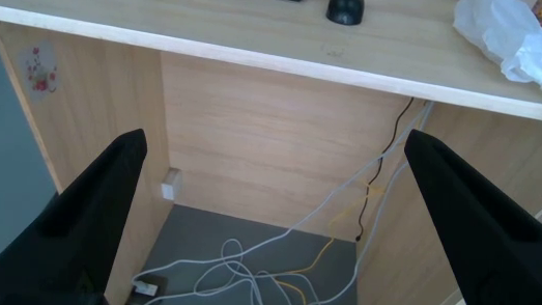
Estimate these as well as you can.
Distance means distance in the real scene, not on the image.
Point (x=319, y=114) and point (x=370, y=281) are 534 mm apart.
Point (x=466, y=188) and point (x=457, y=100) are 308 mm apart.
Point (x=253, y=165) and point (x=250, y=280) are 380 mm apart.
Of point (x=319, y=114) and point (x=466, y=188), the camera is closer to point (x=466, y=188).
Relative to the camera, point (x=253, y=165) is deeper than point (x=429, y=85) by 730 mm.
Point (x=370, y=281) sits 1050 mm from the camera.
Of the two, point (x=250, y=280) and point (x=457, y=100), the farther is point (x=250, y=280).
